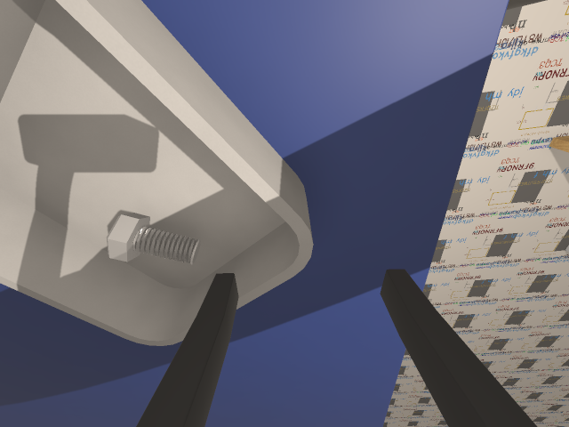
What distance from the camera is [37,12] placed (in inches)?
4.40

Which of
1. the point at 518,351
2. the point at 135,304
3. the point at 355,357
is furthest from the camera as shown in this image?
the point at 518,351

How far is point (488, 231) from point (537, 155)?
0.39 metres

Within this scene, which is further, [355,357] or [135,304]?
[355,357]

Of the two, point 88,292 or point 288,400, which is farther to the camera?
point 288,400

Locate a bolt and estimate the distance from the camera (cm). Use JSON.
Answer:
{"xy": [148, 240], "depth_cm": 16.2}

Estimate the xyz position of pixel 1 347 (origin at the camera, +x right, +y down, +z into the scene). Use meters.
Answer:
(-0.358, 0.169, 0.292)

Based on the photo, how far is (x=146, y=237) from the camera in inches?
6.43

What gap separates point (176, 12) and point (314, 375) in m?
0.41

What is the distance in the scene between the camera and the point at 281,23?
0.12 metres

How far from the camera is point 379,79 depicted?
12.9 centimetres

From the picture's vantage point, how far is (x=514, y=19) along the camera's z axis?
2.326ft

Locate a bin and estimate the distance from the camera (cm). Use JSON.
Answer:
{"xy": [132, 162], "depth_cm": 15.4}

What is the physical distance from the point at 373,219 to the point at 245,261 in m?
0.10

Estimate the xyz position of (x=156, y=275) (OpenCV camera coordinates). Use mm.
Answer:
(-118, 57, 213)

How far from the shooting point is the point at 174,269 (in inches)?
8.21

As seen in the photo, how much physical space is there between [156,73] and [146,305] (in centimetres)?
18.8

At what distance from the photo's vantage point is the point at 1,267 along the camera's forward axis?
0.473 ft

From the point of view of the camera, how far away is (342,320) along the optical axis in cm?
25.5
